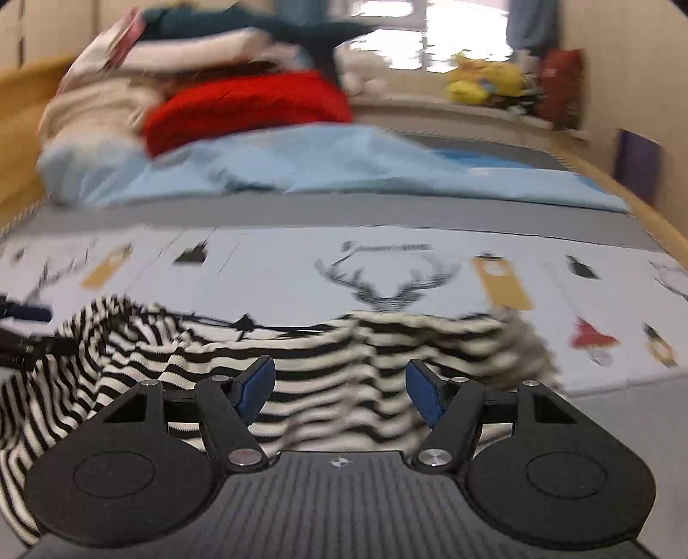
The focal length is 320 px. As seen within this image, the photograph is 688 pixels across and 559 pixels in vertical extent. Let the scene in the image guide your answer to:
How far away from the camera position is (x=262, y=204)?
62.1cm

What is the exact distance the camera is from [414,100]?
106.7 cm

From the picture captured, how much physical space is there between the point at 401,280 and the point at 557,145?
1194 mm

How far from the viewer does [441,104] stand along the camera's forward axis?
1.06m

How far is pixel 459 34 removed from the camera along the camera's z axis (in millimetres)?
1456

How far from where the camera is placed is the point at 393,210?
574 mm

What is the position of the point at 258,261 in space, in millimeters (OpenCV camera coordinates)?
(-120, -39, 457)

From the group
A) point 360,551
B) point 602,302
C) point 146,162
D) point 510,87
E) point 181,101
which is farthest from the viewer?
point 510,87

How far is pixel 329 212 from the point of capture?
57.6 centimetres

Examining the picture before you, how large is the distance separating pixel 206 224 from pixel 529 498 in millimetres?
620

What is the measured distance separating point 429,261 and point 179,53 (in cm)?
92.7

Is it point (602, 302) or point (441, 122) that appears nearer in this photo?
point (602, 302)

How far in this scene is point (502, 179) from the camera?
27.30 inches

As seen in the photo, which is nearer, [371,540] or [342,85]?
[371,540]

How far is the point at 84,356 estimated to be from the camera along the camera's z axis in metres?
0.26

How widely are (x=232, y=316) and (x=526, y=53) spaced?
1826 mm

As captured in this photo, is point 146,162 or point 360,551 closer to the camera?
point 360,551

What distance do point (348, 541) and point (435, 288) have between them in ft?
1.23

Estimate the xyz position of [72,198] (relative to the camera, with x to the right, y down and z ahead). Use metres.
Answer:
(-0.866, -0.291, 0.738)

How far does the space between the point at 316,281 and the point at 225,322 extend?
0.13m

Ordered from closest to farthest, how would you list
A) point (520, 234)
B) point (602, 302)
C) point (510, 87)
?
point (602, 302)
point (520, 234)
point (510, 87)

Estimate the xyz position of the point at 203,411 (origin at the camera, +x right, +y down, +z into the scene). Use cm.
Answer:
(-3.6, 3.2, 7.4)

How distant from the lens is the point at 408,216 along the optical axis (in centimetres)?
55.0
